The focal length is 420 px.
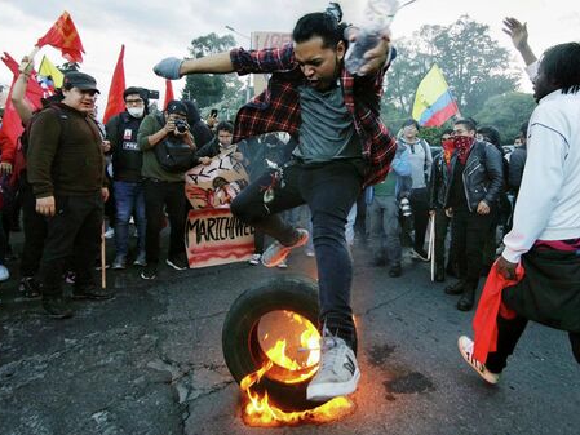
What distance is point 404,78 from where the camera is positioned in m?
60.1

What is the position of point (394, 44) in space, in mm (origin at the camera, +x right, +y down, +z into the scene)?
(523, -862, 2091)

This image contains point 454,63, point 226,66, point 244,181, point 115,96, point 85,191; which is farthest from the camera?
point 454,63

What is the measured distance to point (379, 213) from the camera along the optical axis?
6.68 meters

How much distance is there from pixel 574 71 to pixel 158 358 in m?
3.44

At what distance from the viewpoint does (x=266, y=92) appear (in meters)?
2.76

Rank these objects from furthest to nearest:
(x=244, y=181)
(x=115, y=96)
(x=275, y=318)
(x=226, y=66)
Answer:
(x=115, y=96), (x=244, y=181), (x=275, y=318), (x=226, y=66)

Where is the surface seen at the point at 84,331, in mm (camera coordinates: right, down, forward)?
(-1883, 1045, 3975)

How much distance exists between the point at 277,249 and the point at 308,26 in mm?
1633

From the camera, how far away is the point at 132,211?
20.1 ft

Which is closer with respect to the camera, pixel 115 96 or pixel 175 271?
pixel 175 271

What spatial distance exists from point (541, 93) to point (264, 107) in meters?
1.65

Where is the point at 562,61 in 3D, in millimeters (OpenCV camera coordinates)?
(1477, -846, 2235)

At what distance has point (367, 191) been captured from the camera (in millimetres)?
7212

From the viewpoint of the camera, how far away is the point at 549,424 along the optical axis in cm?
266

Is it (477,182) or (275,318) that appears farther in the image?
(477,182)

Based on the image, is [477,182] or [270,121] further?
[477,182]

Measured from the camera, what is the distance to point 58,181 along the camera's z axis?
4.29 m

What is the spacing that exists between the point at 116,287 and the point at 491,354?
4.22 metres

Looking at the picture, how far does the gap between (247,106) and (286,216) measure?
193 inches

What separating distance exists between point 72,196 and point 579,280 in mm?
4308

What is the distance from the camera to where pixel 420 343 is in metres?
3.82

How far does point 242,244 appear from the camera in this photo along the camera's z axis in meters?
6.18
